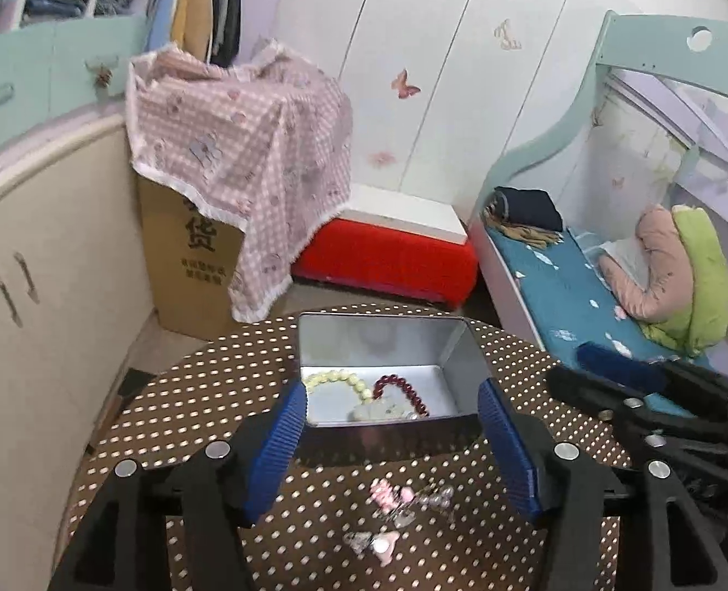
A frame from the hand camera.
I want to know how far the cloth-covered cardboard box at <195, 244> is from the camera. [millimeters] 900mm
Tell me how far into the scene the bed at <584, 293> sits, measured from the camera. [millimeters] 1135mm
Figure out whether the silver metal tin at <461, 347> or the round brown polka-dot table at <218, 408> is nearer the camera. the round brown polka-dot table
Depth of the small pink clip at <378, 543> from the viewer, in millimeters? 180mm
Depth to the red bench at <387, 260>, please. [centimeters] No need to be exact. 136cm
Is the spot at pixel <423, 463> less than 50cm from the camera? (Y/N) Y
